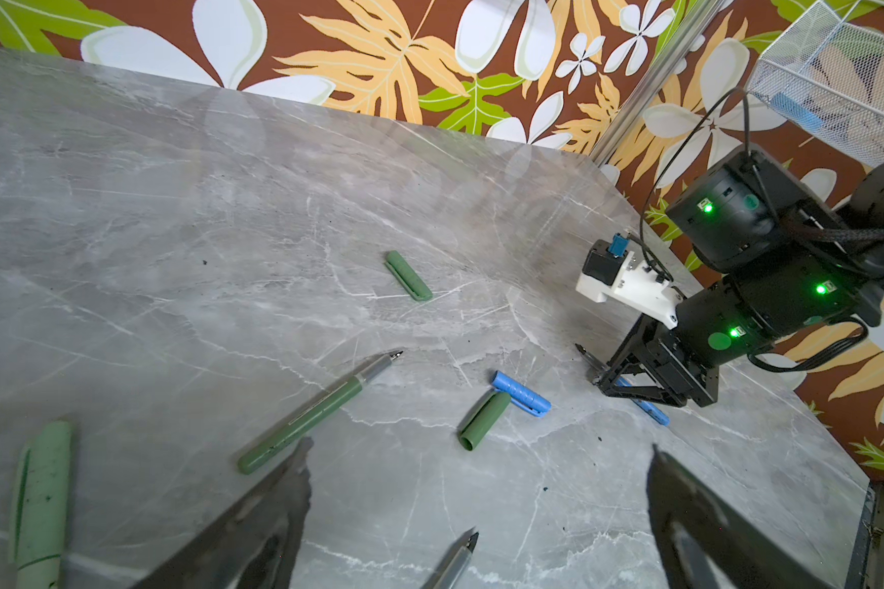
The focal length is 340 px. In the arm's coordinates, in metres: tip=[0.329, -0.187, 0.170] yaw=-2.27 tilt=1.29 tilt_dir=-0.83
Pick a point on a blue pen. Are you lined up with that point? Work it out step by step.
Blue pen: pixel (596, 362)
Spot straight below the gripper: (360, 571)
Error right in the picture ≈ 0.216 m
Error up in the picture ≈ 0.181 m
Picture right, in the arm's axes = (cos(yaw), sin(yaw)) = (cos(-2.27), sin(-2.27)) = (-0.644, -0.765)
Picture up, in the arm's axes = (-sin(yaw), cos(yaw)) = (0.765, -0.644)
Move = error right × picture right + error up × picture up = 0.216 × (-0.644, -0.765) + 0.181 × (0.765, -0.644) = (-0.001, -0.282) m
New position = tip + move = (0.329, -0.187) + (-0.001, -0.282) = (0.328, -0.469) m
Length of the move = √((-0.001)² + (-0.282)²) = 0.282 m
Lined up (within 0.02 m)? 0.282 ≥ 0.02, so no
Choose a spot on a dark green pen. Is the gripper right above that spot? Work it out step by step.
Dark green pen: pixel (322, 408)
Spot straight below the gripper: (360, 571)
Error right in the picture ≈ -0.046 m
Error up in the picture ≈ 0.078 m
Picture right, in the arm's axes = (cos(yaw), sin(yaw)) = (cos(-2.27), sin(-2.27)) = (-0.644, -0.765)
Picture up, in the arm's axes = (-sin(yaw), cos(yaw)) = (0.765, -0.644)
Move = error right × picture right + error up × picture up = -0.046 × (-0.644, -0.765) + 0.078 × (0.765, -0.644) = (0.089, -0.015) m
New position = tip + move = (0.329, -0.187) + (0.089, -0.015) = (0.418, -0.202) m
Length of the move = √(0.089² + (-0.015)²) = 0.090 m
Lined up (within 0.02 m)? 0.090 ≥ 0.02, so no
